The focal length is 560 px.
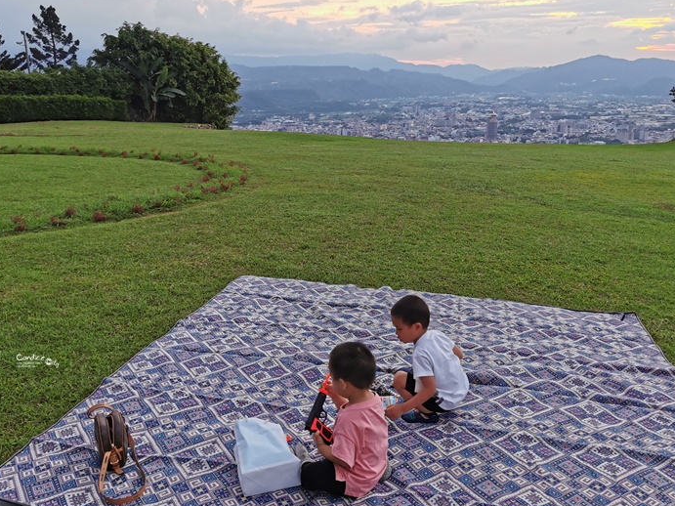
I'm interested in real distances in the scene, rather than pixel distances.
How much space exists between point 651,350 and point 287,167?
12.0m

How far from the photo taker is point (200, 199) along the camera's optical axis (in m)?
11.8

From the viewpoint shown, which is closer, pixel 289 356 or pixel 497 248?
pixel 289 356

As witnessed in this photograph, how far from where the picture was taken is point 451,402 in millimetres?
4268

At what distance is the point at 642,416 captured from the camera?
172 inches

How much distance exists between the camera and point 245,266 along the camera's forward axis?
25.4 feet

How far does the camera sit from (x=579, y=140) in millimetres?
33897

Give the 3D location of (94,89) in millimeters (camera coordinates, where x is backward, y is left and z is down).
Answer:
(-31782, 13632, -9184)

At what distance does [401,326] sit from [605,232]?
22.7 feet

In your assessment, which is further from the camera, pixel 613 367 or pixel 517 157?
pixel 517 157

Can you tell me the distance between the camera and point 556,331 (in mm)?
5808

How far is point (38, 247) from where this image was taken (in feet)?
27.3

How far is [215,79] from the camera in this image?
37300 mm

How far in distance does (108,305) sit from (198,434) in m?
2.85

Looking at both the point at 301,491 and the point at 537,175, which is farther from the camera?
the point at 537,175

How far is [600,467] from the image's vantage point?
12.5ft

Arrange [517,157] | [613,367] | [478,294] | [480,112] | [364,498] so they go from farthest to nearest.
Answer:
[480,112] → [517,157] → [478,294] → [613,367] → [364,498]

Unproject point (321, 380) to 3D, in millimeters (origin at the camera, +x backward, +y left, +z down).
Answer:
(-4822, 131, 1082)

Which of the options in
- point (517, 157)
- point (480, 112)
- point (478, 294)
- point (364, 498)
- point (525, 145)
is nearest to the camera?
point (364, 498)

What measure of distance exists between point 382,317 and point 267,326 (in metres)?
1.22

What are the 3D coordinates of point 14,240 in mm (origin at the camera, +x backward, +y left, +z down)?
(-8614, 4872, -187)

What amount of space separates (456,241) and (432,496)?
19.4 ft

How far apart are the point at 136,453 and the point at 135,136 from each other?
2147 cm
